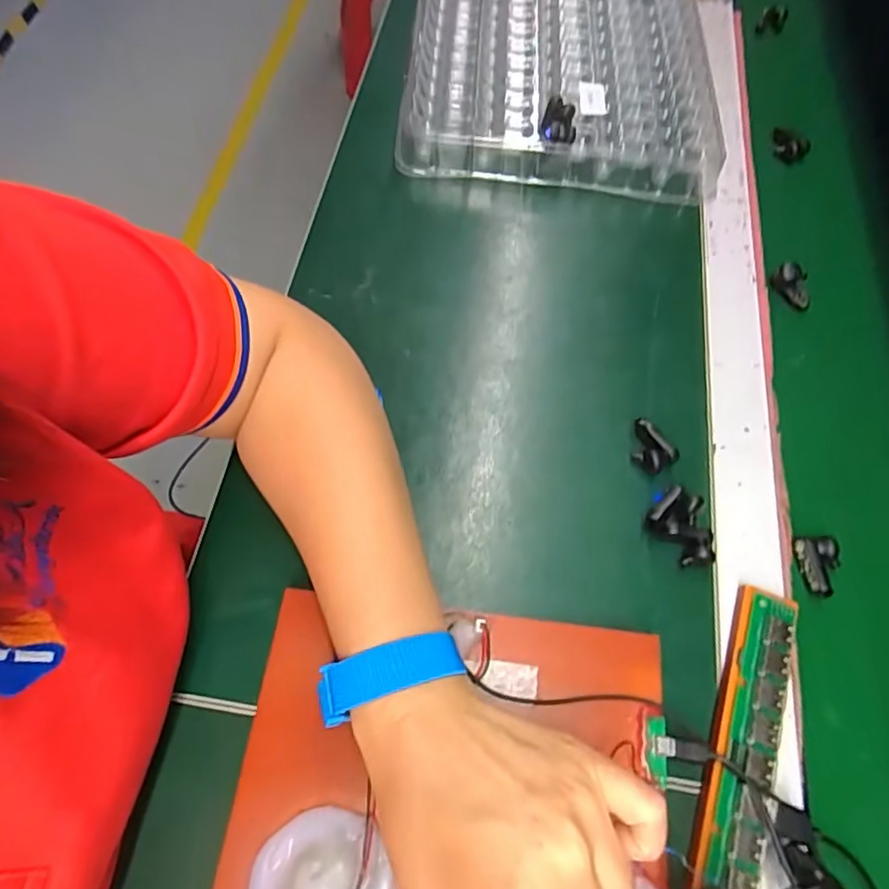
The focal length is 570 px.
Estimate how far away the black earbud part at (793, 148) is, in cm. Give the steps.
Edges: (772, 145), (811, 145)
True span: about 3.4 cm
Span in pixels = 811 - 772 = 39 px
Depth = focal length * true span / span in pixels = 570 * 3.4 / 39 = 49.7 cm
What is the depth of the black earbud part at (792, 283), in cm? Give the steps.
Edges: (793, 261), (793, 310)
True span: about 3.6 cm
Span in pixels = 310 - 261 = 49 px
Depth = focal length * true span / span in pixels = 570 * 3.6 / 49 = 41.9 cm
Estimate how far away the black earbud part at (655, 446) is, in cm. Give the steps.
Edges: (633, 421), (673, 465)
True span: about 3.8 cm
Span in pixels = sqrt((673 - 633)^2 + (465 - 421)^2) = 59 px
Depth = focal length * true span / span in pixels = 570 * 3.8 / 59 = 36.7 cm
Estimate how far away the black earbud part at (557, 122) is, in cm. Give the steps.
Edges: (557, 95), (557, 144)
True span: about 3.9 cm
Span in pixels = 144 - 95 = 49 px
Depth = focal length * true span / span in pixels = 570 * 3.9 / 49 = 45.4 cm
